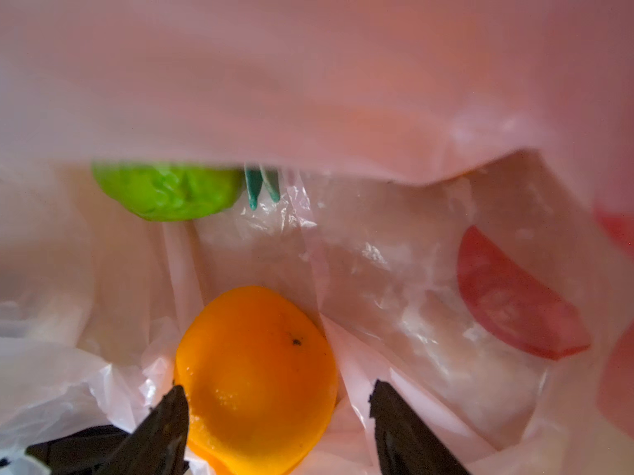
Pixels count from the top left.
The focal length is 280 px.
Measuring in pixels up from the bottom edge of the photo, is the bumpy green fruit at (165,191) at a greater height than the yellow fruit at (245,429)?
yes
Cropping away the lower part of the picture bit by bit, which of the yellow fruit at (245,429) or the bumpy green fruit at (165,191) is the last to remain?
the bumpy green fruit
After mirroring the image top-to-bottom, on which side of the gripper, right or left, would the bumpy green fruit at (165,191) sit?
left
